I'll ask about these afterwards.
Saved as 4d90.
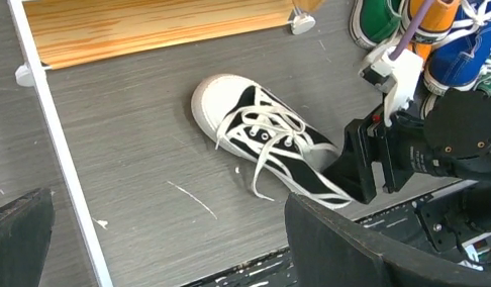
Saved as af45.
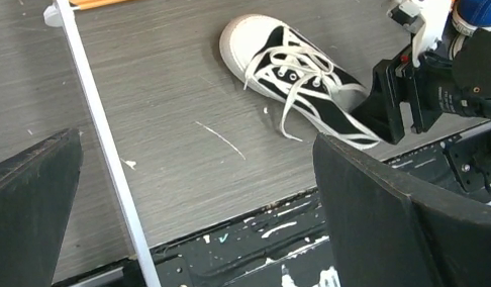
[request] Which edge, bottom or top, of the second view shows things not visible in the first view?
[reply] Bottom.
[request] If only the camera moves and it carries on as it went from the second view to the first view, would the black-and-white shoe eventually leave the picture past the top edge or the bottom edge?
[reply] The bottom edge.
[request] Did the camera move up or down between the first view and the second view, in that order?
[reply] Down.
